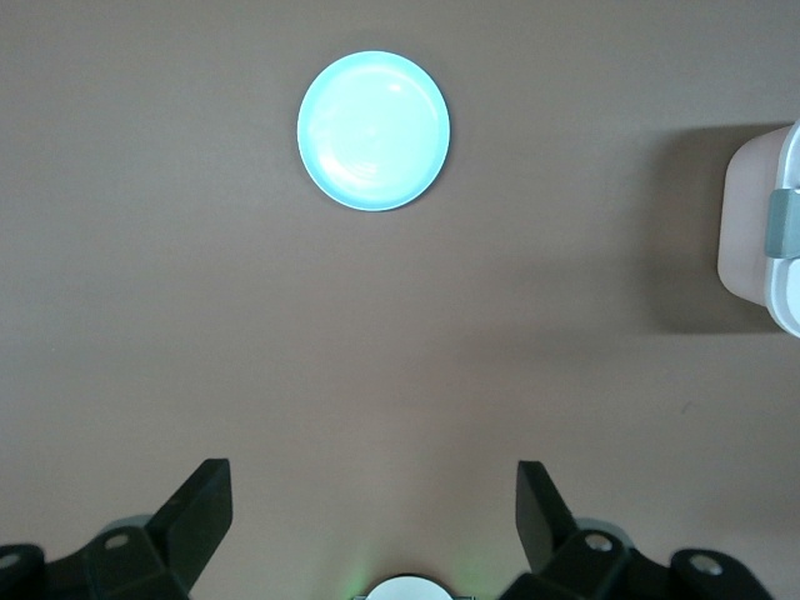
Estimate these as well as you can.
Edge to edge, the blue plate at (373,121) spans 184 millimetres.
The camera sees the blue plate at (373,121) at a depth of 591 millimetres.
